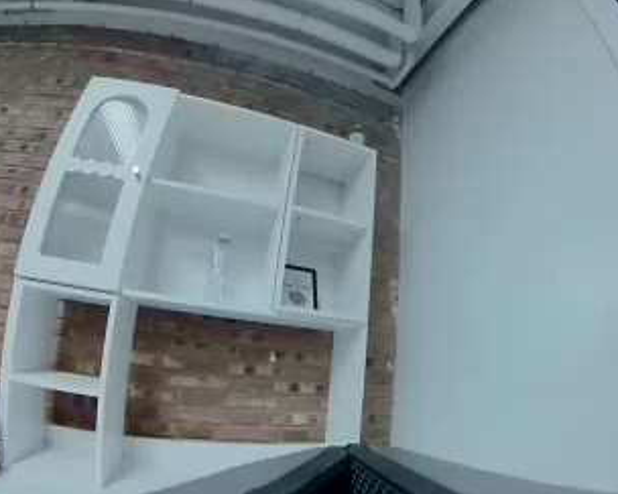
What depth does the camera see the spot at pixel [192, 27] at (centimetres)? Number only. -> 135.9
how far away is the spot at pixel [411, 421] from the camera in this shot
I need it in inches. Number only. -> 40.3
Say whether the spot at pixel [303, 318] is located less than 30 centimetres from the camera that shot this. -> no
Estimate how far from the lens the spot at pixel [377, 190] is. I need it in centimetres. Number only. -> 144.1
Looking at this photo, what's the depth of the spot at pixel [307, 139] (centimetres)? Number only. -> 105.3
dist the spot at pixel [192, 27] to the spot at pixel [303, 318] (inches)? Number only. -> 59.5
